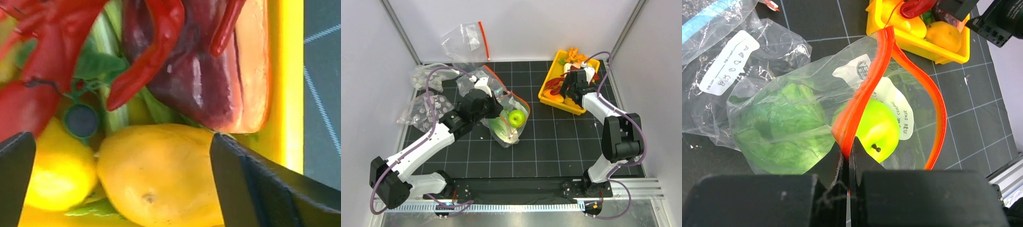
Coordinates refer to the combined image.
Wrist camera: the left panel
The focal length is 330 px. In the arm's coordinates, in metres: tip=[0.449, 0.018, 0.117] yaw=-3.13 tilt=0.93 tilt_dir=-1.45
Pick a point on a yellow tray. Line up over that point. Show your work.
Yellow tray: pixel (291, 69)
Going straight down, the gripper lands at: (130, 137)
Offset right in the picture ≈ 0.085 m
Offset up in the picture ≈ 0.037 m
Picture right, in the arm's axes = (cos(yaw), sin(yaw)) = (cos(-3.13), sin(-3.13)) = (-1.000, -0.012)
Picture up, in the arm's axes = (-sin(yaw), cos(yaw)) = (0.012, -1.000)
Move = offset right × picture right + offset up × picture up = 0.085 × (-1.000, -0.012) + 0.037 × (0.012, -1.000) = (-0.085, -0.038) m
New position = tip + move = (0.449, 0.018) + (-0.085, -0.038) = (0.364, -0.020) m
Distance to move = √((-0.085)² + (-0.038)²) = 0.093 m
Lined up before the move (within 0.02 m)? 0.093 ≥ 0.02, so no
